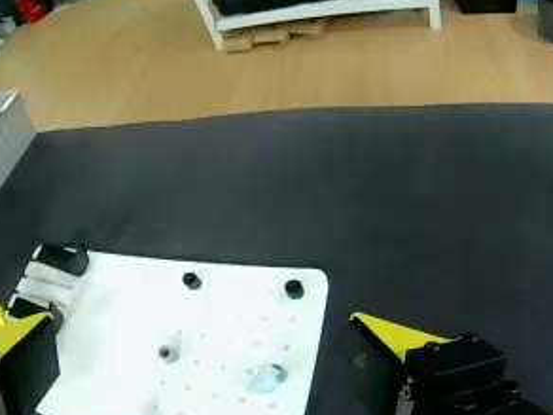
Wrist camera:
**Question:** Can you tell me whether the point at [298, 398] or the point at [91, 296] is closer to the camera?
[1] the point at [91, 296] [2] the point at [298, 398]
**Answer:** [2] the point at [298, 398]

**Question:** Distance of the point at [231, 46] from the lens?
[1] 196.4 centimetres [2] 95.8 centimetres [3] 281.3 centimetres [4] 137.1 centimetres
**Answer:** [1] 196.4 centimetres

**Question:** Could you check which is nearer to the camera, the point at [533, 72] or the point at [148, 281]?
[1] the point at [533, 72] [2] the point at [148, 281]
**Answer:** [2] the point at [148, 281]

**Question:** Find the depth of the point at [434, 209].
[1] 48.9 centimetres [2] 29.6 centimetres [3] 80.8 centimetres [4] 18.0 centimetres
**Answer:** [2] 29.6 centimetres

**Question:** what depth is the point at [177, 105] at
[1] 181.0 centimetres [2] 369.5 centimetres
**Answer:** [1] 181.0 centimetres

